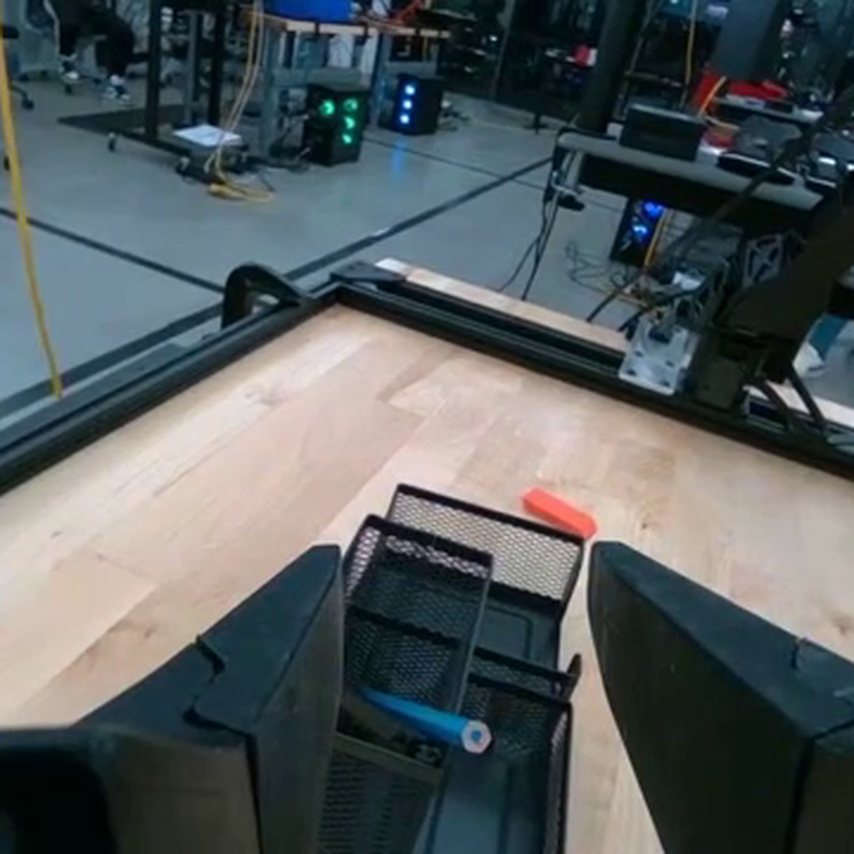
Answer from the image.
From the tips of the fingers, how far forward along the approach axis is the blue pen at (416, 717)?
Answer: 3.2 inches
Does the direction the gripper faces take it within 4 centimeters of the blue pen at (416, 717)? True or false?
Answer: False
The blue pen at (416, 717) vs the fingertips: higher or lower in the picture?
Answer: Lower
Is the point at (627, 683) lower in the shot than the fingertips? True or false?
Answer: True
